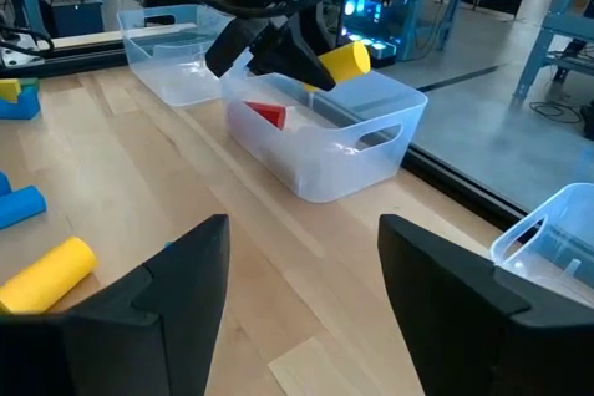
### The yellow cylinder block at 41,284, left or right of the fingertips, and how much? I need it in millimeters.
left by 154

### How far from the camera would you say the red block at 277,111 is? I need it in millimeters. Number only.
468

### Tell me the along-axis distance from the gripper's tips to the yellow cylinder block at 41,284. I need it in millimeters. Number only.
121

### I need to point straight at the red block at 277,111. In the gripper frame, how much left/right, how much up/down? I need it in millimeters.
right by 4 and down by 44

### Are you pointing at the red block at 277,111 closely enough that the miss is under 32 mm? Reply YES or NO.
NO

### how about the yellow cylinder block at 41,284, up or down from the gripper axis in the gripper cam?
down

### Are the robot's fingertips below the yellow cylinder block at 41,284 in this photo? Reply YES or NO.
NO

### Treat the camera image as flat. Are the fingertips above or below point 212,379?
above

